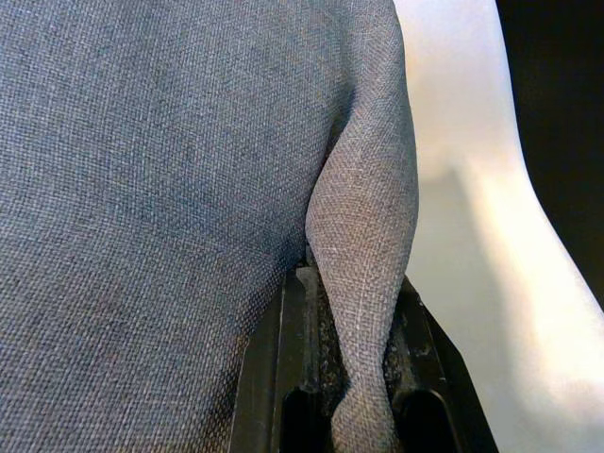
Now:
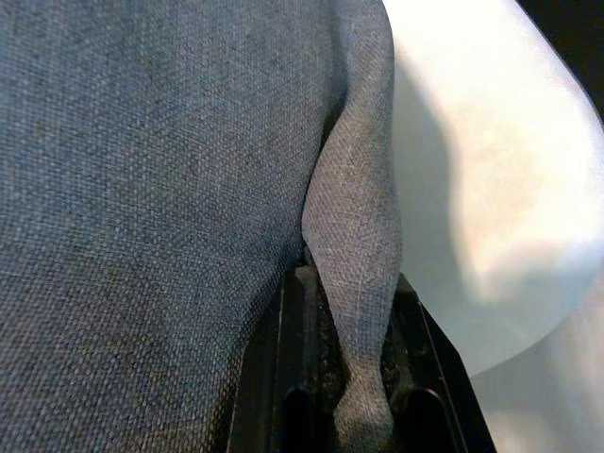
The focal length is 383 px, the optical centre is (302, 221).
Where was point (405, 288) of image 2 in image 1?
on the gripper
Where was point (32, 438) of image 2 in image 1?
out of view
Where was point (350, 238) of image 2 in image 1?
moved
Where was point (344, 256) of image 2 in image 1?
moved
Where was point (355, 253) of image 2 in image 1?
moved
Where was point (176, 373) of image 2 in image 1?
moved
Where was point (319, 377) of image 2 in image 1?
on the gripper
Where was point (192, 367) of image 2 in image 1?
moved
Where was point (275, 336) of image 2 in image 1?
on the gripper
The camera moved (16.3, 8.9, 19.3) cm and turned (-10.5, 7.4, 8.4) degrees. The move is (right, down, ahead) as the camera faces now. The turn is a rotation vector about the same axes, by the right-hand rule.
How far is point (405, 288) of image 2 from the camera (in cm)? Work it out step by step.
Match in image 1: it moves with the camera, so can't triangulate
Depth: about 8.3 cm
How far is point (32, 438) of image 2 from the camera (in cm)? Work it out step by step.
Match in image 1: out of view, so can't triangulate
Depth: about 6.5 cm
